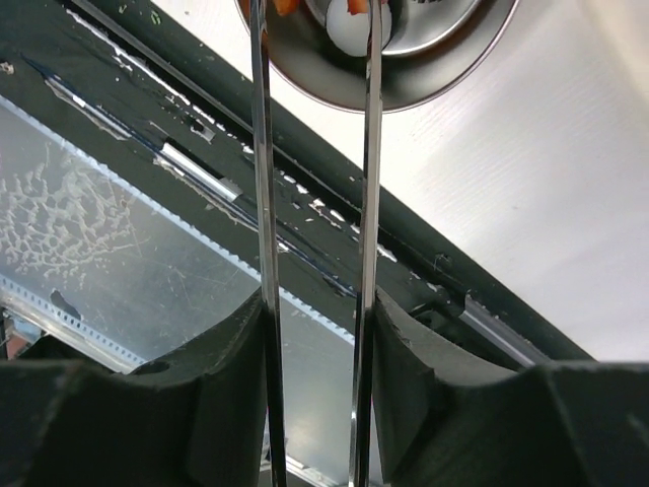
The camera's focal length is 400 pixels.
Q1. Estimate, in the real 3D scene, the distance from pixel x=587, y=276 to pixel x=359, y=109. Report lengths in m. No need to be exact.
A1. 0.22 m

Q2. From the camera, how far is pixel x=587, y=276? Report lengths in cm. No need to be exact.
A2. 28 cm

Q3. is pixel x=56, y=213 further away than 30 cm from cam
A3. yes

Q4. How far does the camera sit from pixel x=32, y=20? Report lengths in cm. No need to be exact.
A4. 28 cm

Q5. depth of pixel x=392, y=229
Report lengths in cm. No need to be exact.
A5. 31 cm

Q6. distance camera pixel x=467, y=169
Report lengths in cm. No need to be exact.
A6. 26 cm

